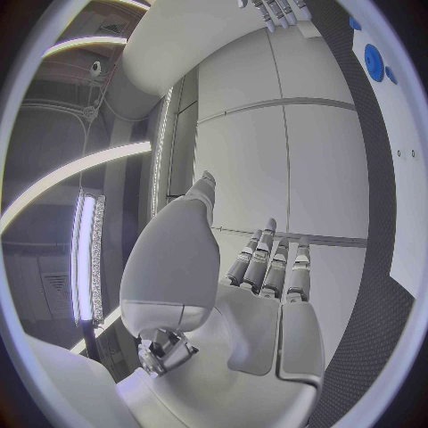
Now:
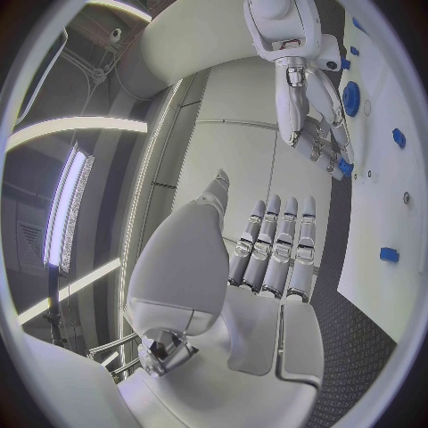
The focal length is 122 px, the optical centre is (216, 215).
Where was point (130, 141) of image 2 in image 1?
[137, 164]
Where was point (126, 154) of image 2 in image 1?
[135, 178]
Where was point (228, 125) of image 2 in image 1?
[232, 115]
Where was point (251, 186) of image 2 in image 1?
[270, 172]
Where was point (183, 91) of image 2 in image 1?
[176, 98]
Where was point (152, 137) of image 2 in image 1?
[157, 153]
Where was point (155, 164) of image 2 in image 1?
[166, 178]
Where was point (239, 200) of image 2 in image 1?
[260, 189]
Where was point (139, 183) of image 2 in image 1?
[154, 201]
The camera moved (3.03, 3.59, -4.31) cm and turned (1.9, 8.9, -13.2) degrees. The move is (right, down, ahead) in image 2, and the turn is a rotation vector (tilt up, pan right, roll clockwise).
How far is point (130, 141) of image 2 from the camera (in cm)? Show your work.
Same point in image 1: (137, 164)
Lens distortion: too large to triangulate
Estimated depth ≈ 133.6 cm
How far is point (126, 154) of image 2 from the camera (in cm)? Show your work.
Same point in image 1: (135, 178)
Lens distortion: too large to triangulate
Estimated depth ≈ 132.1 cm
